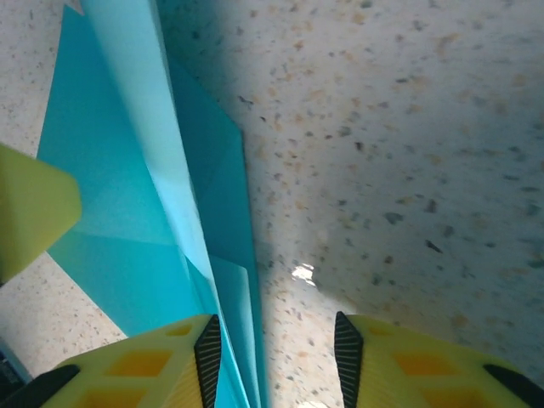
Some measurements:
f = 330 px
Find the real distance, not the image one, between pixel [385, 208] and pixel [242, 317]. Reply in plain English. Measured in 3D, the distance from pixel [385, 208] to pixel [242, 317] is 64 mm.
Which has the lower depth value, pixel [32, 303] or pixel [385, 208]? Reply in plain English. In the comparison between pixel [32, 303] and pixel [385, 208], the closer to the camera is pixel [385, 208].
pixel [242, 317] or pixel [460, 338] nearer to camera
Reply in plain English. Depth-wise, of pixel [242, 317] and pixel [460, 338], the nearer is pixel [460, 338].
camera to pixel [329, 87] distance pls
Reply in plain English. Pixel [329, 87] has a depth from the camera of 93 mm.
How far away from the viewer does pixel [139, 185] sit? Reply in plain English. Pixel [139, 185] appears at a camera distance of 134 mm.
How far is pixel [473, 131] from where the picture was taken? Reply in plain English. The z-distance from the camera to pixel [473, 131] is 74 mm.
